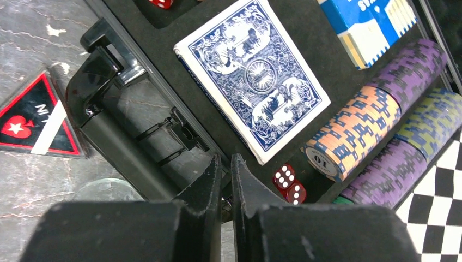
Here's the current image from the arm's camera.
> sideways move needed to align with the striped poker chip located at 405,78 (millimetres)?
131 millimetres right, approximately.
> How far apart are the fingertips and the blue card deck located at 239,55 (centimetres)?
About 6.3 centimetres straight-line.
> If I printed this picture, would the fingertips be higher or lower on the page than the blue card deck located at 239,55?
In the picture, the fingertips appear lower than the blue card deck located at 239,55.
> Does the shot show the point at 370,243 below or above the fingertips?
In the shot, the point at 370,243 is below the fingertips.
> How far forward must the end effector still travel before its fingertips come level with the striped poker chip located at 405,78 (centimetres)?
That'd be 5.8 centimetres.
